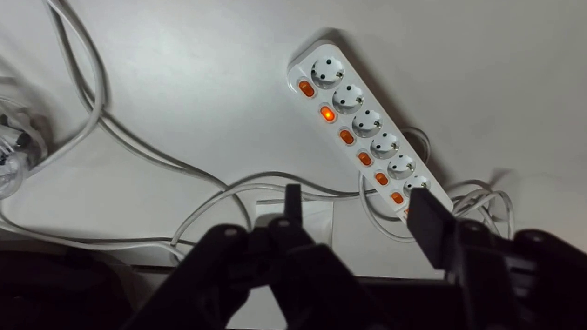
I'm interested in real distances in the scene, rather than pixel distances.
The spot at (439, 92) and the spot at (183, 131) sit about 35 cm from each other.
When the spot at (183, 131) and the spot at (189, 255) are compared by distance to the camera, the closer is the spot at (189, 255).
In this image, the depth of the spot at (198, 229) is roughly 56 cm.
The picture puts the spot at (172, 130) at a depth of 47 cm.
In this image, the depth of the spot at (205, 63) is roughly 43 cm.
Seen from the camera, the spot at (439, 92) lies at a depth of 47 cm.
